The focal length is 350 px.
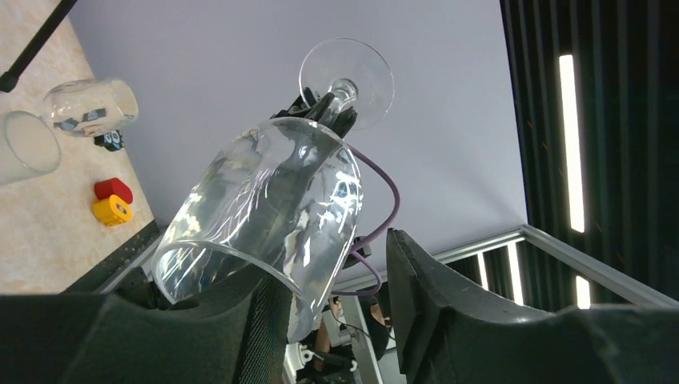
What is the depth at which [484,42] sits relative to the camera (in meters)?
0.85

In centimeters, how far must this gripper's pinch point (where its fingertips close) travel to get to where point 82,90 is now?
43.2

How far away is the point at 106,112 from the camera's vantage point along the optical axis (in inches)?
16.43

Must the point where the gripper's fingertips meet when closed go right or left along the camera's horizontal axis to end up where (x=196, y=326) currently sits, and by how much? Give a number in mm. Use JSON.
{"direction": "left", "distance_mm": 19}

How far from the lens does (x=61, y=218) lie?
519 mm

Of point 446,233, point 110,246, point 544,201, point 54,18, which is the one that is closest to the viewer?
point 54,18

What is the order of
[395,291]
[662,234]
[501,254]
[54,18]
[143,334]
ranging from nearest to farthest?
[143,334] < [395,291] < [54,18] < [662,234] < [501,254]

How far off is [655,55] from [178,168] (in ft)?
6.64

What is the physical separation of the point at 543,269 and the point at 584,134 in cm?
145.8

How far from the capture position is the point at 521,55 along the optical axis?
2.46 meters

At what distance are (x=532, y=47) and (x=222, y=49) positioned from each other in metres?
2.29

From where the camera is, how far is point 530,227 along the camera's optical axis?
966 mm

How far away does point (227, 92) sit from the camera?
816 millimetres

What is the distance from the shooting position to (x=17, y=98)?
1.639 ft

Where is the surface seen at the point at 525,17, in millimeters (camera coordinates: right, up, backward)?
(1219, 1182, -2312)

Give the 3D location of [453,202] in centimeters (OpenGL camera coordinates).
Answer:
(29.6, -2.7, -94.4)

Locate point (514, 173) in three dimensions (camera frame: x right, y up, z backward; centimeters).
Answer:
(46.6, 5.2, -94.7)

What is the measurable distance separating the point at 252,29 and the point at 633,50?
72.51 inches

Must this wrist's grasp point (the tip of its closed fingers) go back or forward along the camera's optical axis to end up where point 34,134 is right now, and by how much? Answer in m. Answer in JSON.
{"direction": "forward", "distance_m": 0.213}

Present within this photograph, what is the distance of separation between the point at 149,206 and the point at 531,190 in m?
2.79

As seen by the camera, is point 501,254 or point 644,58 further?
point 501,254

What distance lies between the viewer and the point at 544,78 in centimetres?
227.0

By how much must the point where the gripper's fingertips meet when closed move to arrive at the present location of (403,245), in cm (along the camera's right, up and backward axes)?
(2.1, 0.0, 2.5)

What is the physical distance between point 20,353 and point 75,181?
2.262ft

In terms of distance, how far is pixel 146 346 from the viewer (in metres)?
0.04

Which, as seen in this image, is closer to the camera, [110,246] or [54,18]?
[54,18]

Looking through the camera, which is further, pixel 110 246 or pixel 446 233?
pixel 446 233
